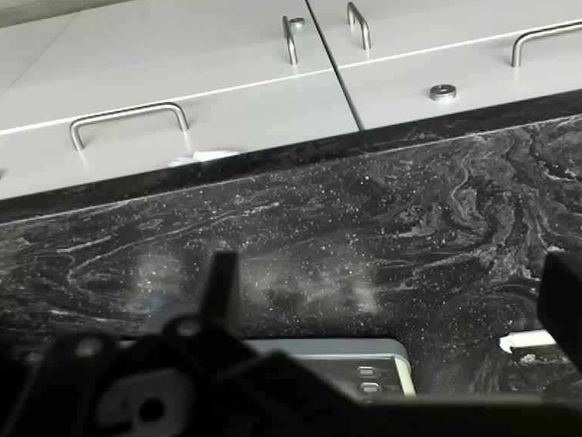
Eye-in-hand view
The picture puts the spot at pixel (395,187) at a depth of 0.428m.
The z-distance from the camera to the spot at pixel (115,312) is 0.472m.
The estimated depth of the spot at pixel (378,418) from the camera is 0.083m.
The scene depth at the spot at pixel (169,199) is 0.416m.
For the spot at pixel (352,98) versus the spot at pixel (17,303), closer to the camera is the spot at pixel (17,303).
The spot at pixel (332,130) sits 0.484m from the camera.
